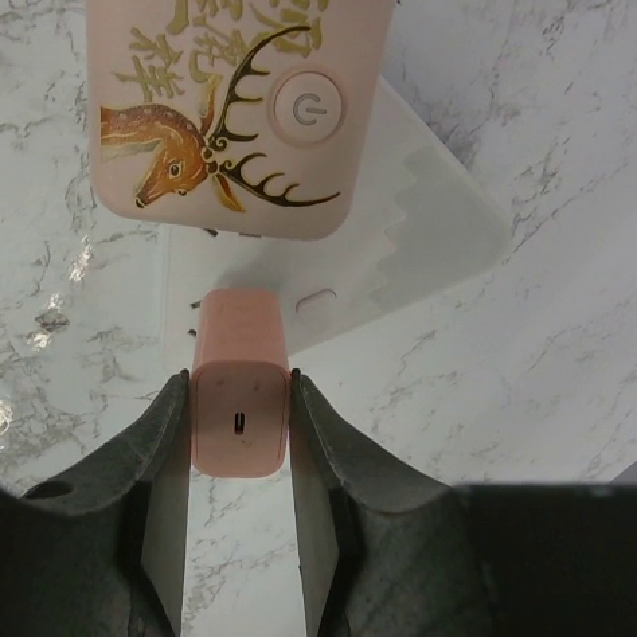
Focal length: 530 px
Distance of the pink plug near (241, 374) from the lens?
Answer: The pink plug near (241, 374) sits about 134 millimeters away.
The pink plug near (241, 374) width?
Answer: I'd say 25 millimeters.
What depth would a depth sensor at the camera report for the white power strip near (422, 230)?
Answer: Around 169 millimeters.
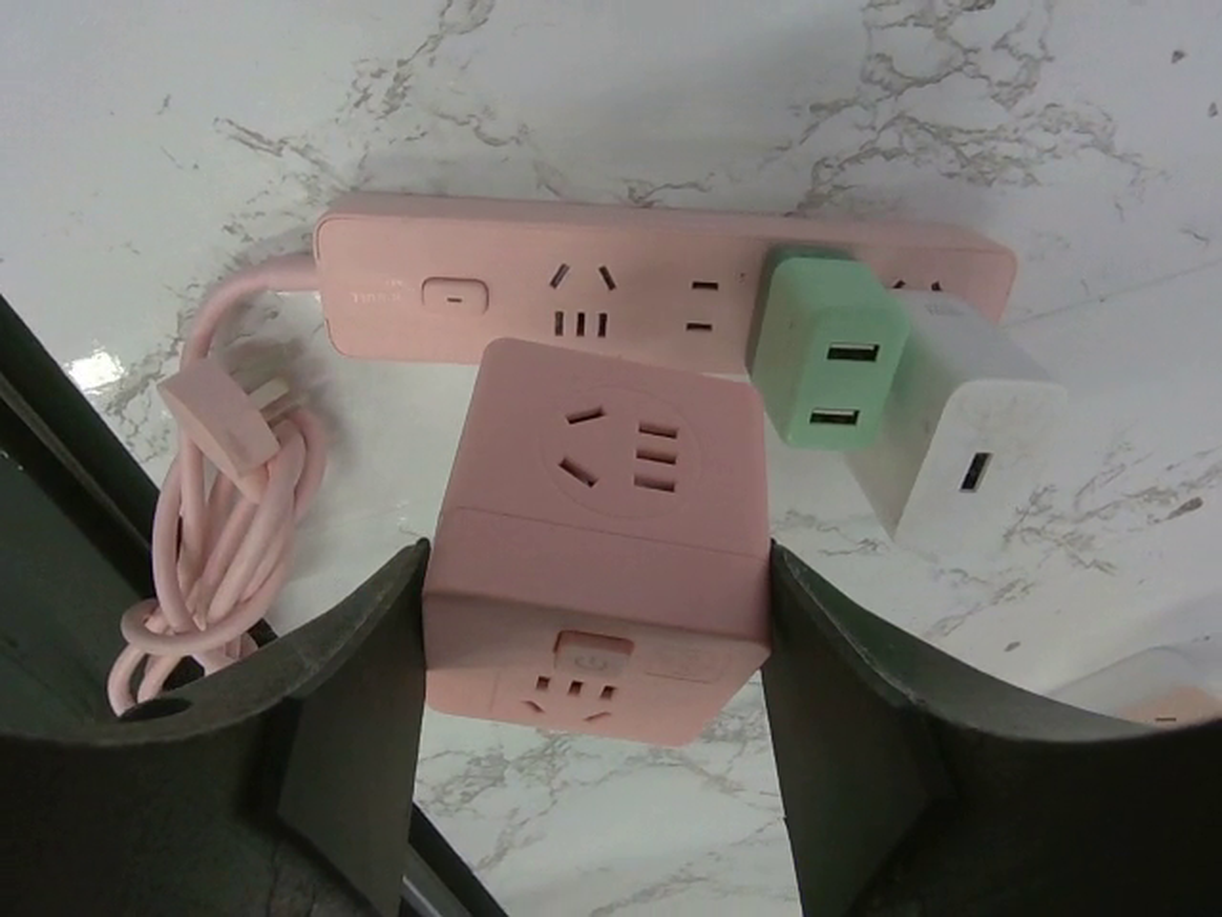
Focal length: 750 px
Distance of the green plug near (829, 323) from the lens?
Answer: The green plug near (829, 323) sits about 175 millimeters away.
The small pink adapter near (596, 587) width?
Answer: I'd say 57 millimeters.
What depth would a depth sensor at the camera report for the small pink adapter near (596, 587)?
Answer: Around 125 millimeters.
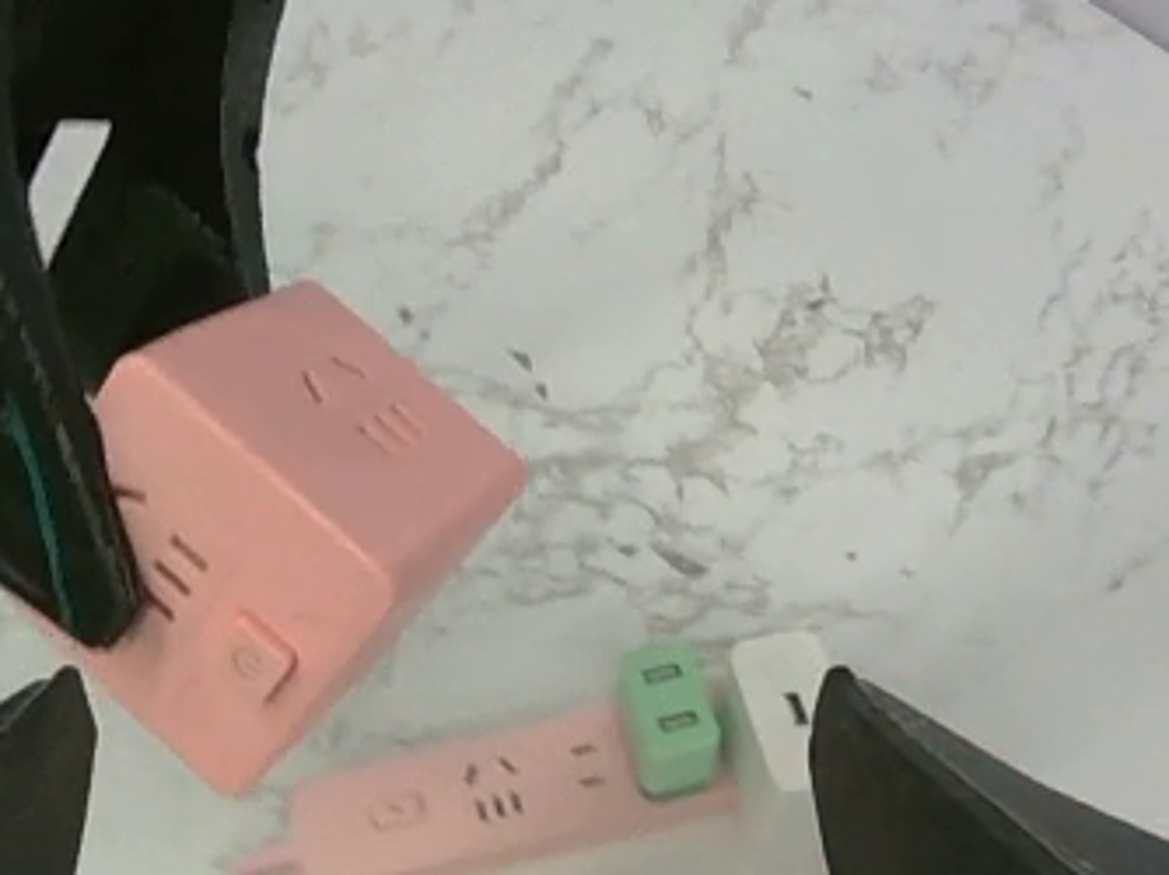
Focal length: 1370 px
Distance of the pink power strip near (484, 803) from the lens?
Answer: The pink power strip near (484, 803) sits about 493 millimeters away.
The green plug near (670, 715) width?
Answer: I'd say 31 millimeters.
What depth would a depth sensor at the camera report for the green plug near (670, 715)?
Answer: Around 457 millimeters.
